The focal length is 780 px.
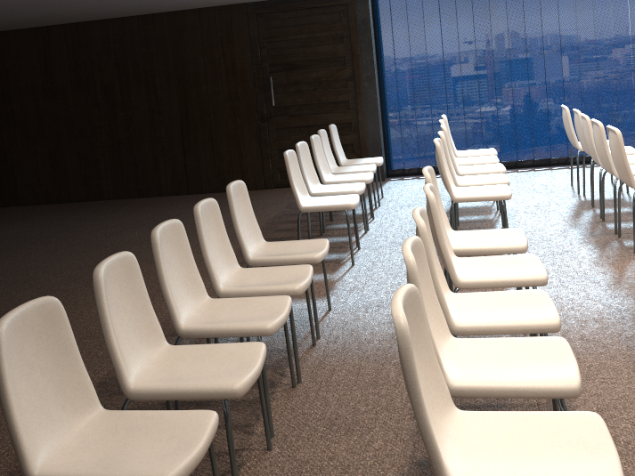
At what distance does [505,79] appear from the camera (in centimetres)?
971

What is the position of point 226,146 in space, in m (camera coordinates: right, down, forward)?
(-1.20, -1.22, 10.26)

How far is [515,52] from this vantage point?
31.5 ft

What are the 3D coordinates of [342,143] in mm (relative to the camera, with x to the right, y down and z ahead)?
(323, -1221, 10030)

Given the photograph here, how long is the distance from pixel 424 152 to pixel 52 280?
5253mm

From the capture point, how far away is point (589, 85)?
9.55 metres

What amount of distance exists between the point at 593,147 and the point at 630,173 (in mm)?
1225

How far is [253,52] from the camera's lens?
32.6 feet

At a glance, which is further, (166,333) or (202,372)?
(166,333)

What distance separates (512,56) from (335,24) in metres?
2.26

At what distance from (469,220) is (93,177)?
5683 mm

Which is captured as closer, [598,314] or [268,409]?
[268,409]

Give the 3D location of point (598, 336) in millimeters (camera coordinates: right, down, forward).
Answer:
(1464, 505, 4184)

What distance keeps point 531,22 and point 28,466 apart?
866cm

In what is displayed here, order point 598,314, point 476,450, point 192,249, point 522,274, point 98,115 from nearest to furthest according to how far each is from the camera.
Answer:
point 476,450 < point 522,274 < point 598,314 < point 192,249 < point 98,115

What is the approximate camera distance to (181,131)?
406 inches

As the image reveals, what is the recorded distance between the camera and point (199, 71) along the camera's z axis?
10.1 m

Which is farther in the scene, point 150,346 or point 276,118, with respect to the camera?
point 276,118

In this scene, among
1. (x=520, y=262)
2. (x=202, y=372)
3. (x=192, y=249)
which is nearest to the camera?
(x=202, y=372)

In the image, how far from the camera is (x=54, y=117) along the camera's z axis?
10588 mm

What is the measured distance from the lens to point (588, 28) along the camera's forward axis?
9398 mm

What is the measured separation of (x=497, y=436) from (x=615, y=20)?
8.32 meters

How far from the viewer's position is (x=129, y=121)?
34.2 ft
